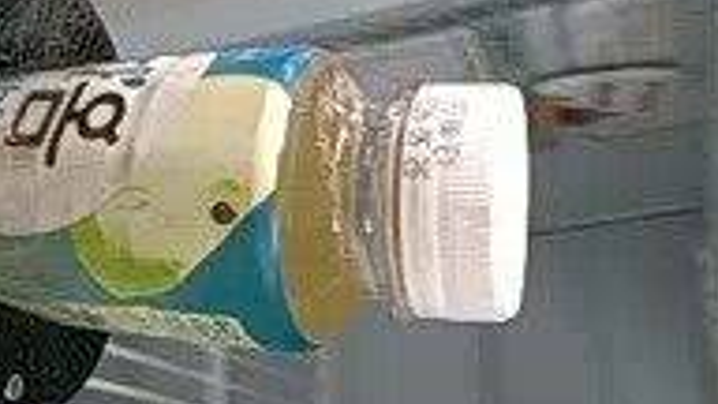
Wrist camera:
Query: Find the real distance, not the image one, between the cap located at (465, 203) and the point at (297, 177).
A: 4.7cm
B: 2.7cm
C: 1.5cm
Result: B
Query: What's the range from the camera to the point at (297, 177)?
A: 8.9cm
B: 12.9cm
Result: B
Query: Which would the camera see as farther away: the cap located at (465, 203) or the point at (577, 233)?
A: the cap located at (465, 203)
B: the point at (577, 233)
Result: B
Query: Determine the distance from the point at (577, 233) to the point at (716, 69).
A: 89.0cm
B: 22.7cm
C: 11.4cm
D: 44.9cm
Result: B
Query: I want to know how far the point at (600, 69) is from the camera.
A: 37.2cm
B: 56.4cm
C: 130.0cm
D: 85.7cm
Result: A
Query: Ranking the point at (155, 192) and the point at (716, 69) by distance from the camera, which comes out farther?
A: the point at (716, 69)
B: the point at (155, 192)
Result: A
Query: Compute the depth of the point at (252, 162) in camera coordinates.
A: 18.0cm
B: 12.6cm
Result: B
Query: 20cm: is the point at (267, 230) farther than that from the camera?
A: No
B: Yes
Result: A
